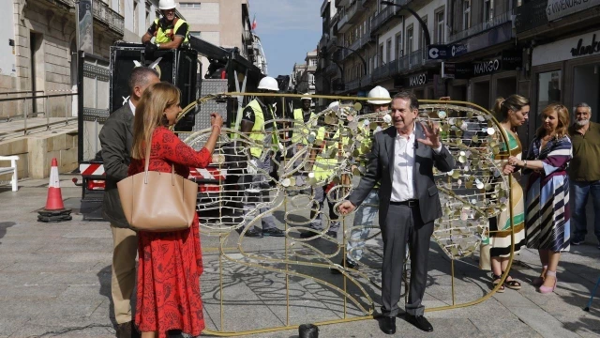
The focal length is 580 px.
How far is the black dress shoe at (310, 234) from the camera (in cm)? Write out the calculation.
Edges: (300, 234), (318, 234)
Actual size across the view ≈ 24.5 cm
Apparent size = 318 - 300 = 18 px
Distance from the camera = focal length * actual size / apparent size = 580 * 24.5 / 18 = 789.4 cm
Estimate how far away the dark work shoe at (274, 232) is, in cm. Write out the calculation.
Edges: (262, 232), (283, 232)
Actual size across the view ≈ 28.6 cm
Apparent size = 283 - 262 = 21 px
Distance from the camera = focal length * actual size / apparent size = 580 * 28.6 / 21 = 789.9 cm
